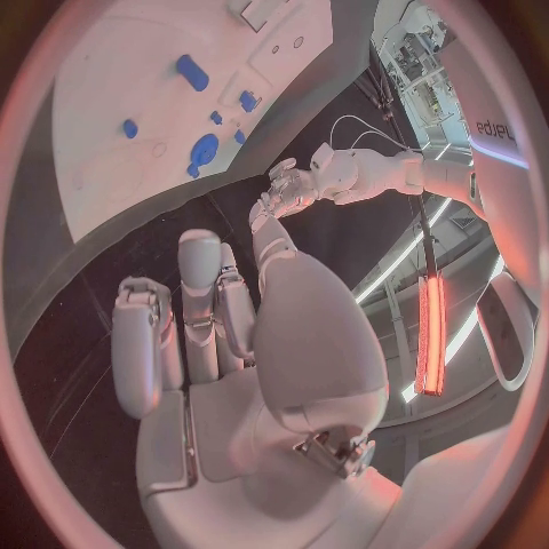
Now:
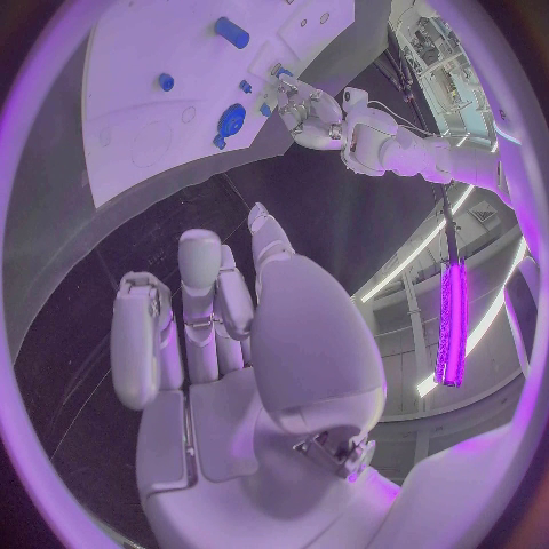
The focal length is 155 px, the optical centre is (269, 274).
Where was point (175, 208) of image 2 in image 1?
[156, 227]
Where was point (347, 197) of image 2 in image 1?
[326, 213]
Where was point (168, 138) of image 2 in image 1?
[141, 174]
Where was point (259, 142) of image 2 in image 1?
[235, 165]
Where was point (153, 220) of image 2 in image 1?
[134, 239]
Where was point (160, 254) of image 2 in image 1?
[142, 272]
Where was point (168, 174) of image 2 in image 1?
[143, 205]
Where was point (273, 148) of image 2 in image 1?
[252, 168]
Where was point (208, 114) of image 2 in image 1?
[180, 147]
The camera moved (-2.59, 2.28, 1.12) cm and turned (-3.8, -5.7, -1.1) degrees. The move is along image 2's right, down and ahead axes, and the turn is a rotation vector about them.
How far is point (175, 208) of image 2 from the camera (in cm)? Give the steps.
Match in image 1: (156, 227)
Lens distortion: too large to triangulate
Estimated depth ~ 65.3 cm
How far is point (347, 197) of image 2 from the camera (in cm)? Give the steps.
Match in image 1: (326, 213)
Lens distortion: too large to triangulate
Estimated depth ~ 95.7 cm
